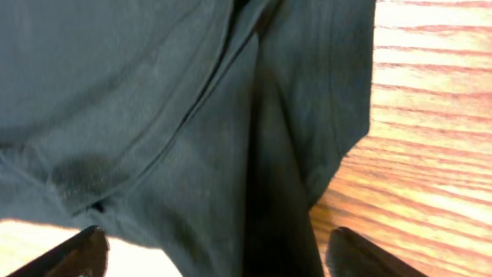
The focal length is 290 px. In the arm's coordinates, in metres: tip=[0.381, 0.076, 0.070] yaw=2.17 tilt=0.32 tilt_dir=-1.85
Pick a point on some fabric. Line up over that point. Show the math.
Fabric: at (153, 98)
Spot straight below the gripper: (242, 179)
Gap right in the picture ~ -0.053 m
Gap up in the picture ~ 0.042 m
Picture right, in the arm's axes = (cos(yaw), sin(yaw)) = (cos(2.17), sin(2.17)) = (-0.564, 0.826)
Picture up, in the arm's axes = (-sin(yaw), cos(yaw)) = (-0.826, -0.564)
Move = gap right * picture right + gap up * picture up = -0.053 * (-0.564, 0.826) + 0.042 * (-0.826, -0.564) = (-0.005, -0.067) m
Goal = tip + move = (0.381, 0.076) + (-0.005, -0.067) = (0.376, 0.009) m
Distance to move = sqrt((-0.005)**2 + (-0.067)**2) = 0.067 m
Lined up before the move (within 0.02 m)? 0.067 >= 0.02, so no
